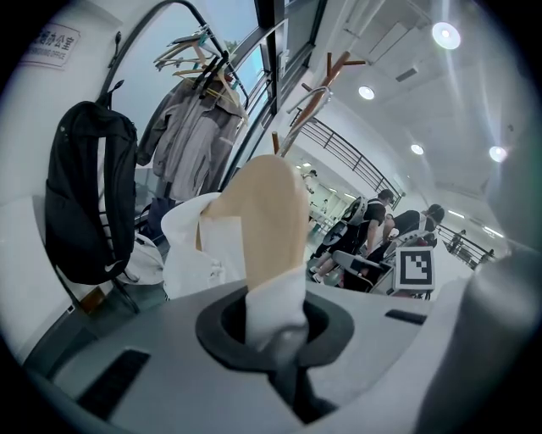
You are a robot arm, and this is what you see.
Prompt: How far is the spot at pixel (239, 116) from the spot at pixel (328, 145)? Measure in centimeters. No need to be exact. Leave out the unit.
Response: 490

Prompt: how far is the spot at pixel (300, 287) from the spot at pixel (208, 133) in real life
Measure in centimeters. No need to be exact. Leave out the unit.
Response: 90

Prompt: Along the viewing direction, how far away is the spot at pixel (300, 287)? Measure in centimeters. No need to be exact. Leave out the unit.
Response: 7

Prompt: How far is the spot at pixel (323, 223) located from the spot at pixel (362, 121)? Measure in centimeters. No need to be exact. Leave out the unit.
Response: 453

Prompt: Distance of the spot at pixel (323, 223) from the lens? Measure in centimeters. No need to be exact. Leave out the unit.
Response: 510

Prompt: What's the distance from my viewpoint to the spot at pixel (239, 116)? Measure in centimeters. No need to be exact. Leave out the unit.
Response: 67

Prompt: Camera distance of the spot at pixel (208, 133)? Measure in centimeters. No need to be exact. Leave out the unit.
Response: 66

